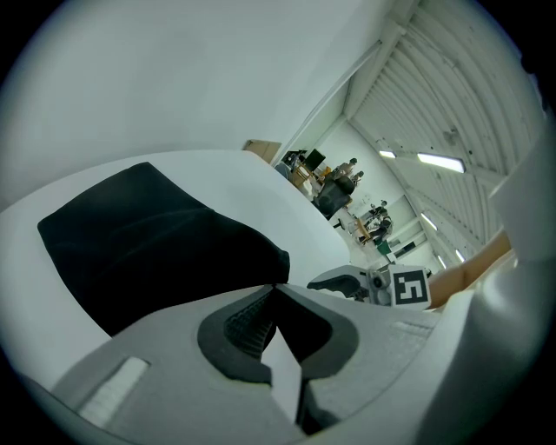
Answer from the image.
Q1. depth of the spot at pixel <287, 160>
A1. Judging by eye, the spot at pixel <287, 160> is 270 centimetres from the camera.

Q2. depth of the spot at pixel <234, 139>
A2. Judging by eye, the spot at pixel <234, 139> is 63 centimetres from the camera.

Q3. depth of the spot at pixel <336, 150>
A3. Judging by eye, the spot at pixel <336, 150> is 376 centimetres from the camera.

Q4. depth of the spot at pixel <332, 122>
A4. Judging by eye, the spot at pixel <332, 122> is 336 centimetres from the camera.

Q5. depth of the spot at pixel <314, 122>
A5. Judging by eye, the spot at pixel <314, 122> is 227 centimetres from the camera.

